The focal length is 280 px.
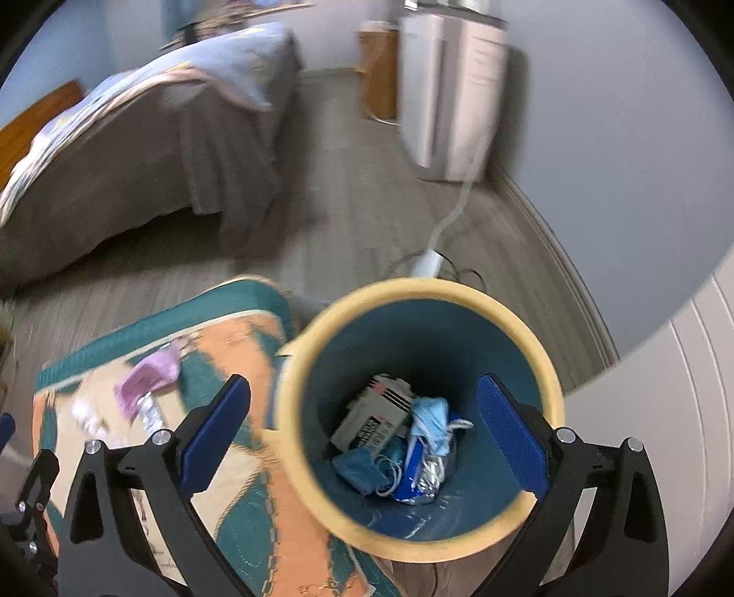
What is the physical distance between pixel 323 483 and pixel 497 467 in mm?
194

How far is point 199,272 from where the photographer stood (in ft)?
2.153

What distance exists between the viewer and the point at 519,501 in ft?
0.531

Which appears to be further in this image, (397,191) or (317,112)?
(317,112)

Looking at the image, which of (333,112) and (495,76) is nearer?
(495,76)

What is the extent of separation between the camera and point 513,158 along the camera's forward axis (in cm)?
71.6

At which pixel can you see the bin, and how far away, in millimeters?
(542, 363), 231 millimeters

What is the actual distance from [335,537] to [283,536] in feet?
0.145

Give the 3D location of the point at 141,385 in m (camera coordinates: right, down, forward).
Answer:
(-0.250, 0.096, 0.235)

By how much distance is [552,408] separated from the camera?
0.206 m

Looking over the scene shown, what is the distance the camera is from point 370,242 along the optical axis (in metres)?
0.694

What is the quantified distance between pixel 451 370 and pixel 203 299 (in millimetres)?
331

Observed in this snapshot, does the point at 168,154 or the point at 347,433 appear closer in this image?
the point at 347,433

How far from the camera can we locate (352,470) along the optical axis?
0.331 meters

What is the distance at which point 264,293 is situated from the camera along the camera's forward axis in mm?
335

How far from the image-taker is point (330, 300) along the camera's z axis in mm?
598

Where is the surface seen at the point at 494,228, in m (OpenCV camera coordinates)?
(0.377, -0.205, 0.728)

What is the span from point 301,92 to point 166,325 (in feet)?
7.199
